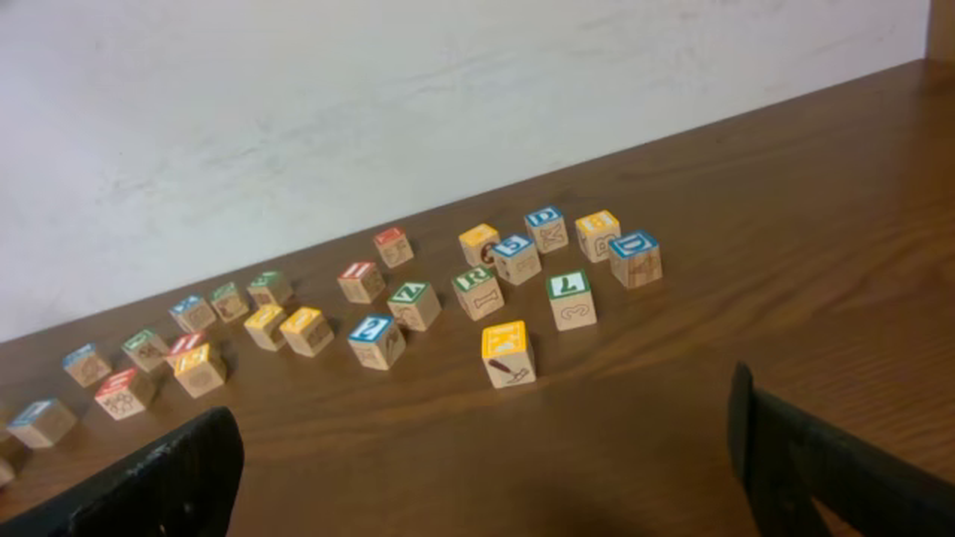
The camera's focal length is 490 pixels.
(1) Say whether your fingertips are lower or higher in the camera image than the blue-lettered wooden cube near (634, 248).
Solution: lower
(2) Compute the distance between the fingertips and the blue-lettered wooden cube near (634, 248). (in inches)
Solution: 12.1
